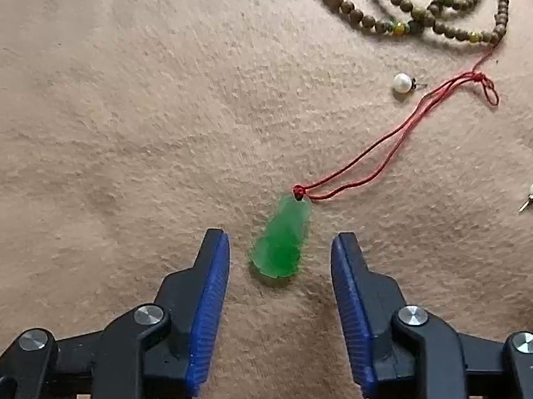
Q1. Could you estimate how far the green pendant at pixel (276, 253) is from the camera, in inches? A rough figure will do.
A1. Somewhere near 5 inches.

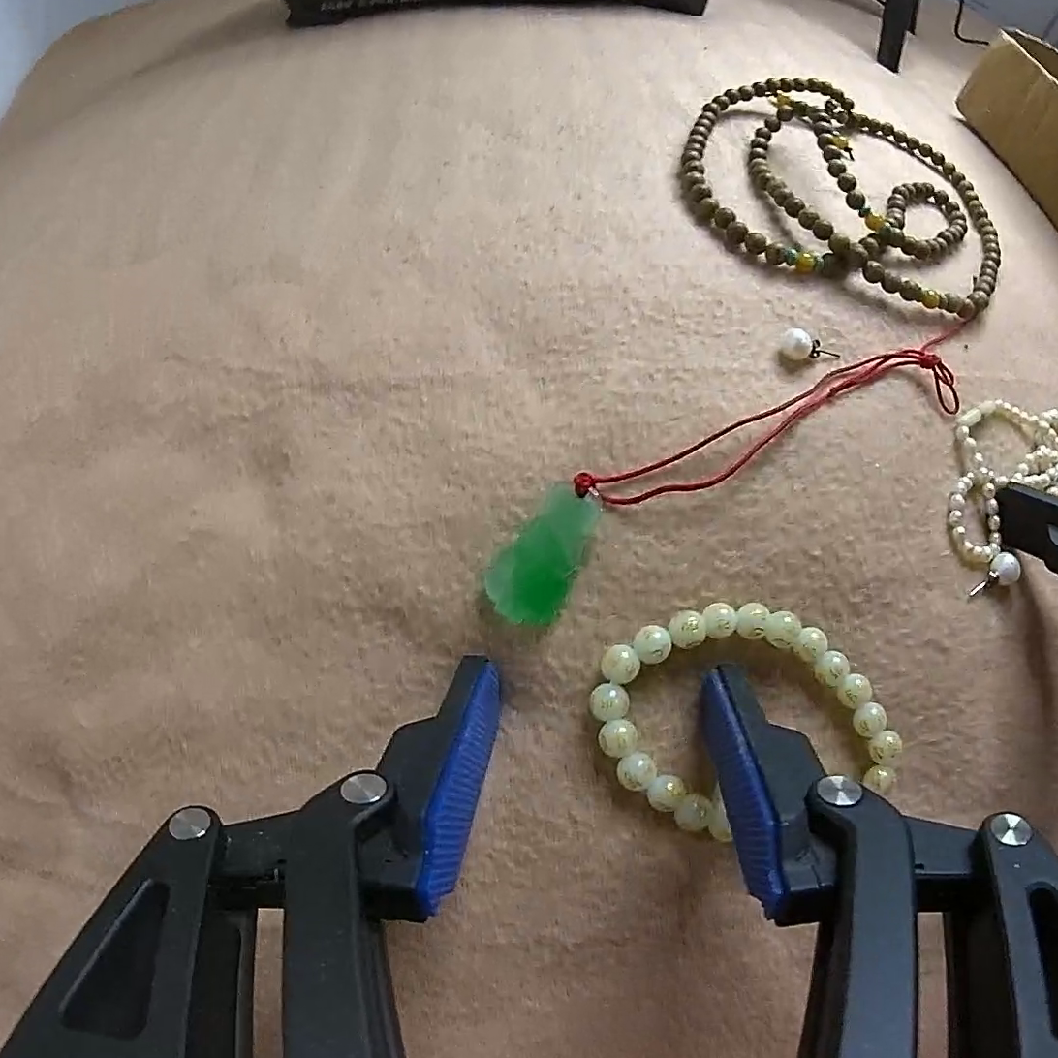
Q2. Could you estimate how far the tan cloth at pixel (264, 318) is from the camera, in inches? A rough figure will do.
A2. Somewhere near 5 inches.

